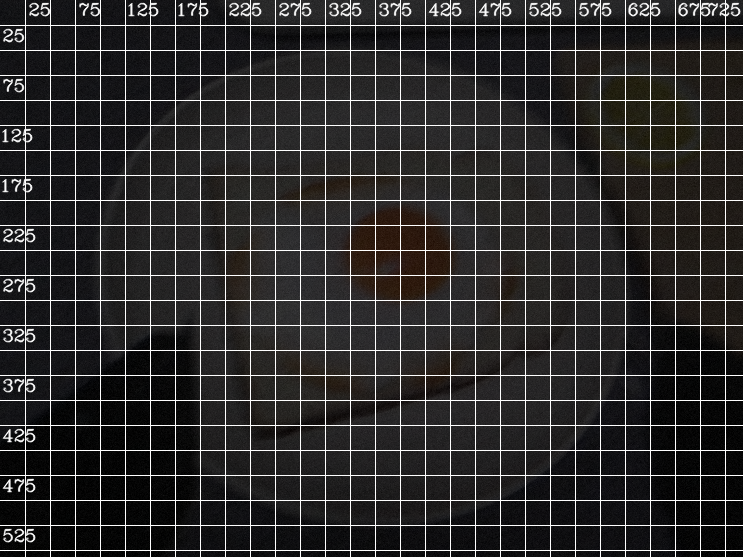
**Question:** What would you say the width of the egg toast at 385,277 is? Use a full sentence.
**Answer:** Edge to edge, the egg toast at 385,277 spans 5.2 in.

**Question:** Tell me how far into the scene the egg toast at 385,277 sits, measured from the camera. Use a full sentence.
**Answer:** In this image, the depth of the egg toast at 385,277 is roughly 12.2 in.

